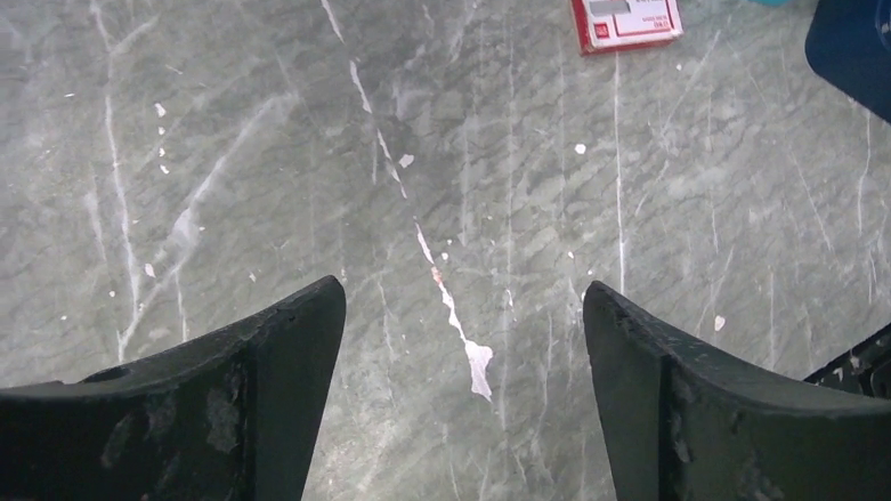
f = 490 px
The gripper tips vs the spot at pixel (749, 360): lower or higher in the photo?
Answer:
higher
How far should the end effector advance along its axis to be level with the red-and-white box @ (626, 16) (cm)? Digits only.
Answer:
22.2
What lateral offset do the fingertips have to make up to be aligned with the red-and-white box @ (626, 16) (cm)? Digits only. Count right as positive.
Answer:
+9.6
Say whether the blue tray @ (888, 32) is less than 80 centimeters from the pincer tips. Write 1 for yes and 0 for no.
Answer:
1
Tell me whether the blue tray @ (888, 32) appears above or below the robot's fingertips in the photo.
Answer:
above
